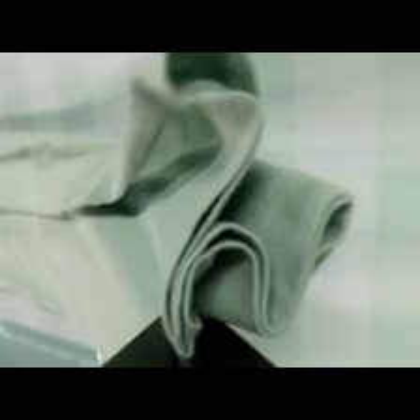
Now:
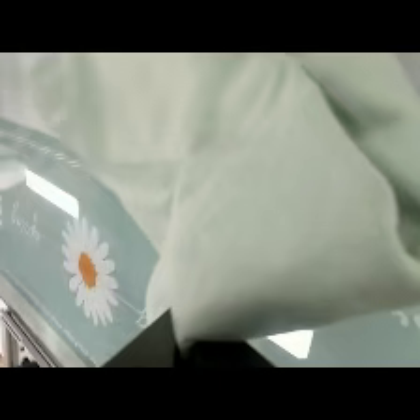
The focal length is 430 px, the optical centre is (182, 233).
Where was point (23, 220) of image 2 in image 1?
out of view
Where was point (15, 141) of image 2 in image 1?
out of view
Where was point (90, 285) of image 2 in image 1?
out of view
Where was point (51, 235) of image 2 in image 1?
out of view
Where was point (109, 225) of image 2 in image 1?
out of view
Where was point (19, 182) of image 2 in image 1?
out of view
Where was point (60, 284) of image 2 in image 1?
out of view
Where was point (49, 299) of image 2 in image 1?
out of view
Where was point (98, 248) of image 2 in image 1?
out of view
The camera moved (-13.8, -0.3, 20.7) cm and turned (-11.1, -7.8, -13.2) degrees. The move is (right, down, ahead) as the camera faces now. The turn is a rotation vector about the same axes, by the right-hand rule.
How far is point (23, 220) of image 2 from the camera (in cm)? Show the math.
Same point in image 1: out of view, so can't triangulate
Estimated depth ≈ 61.0 cm
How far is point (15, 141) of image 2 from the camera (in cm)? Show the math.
Same point in image 1: out of view, so can't triangulate
Estimated depth ≈ 56.4 cm
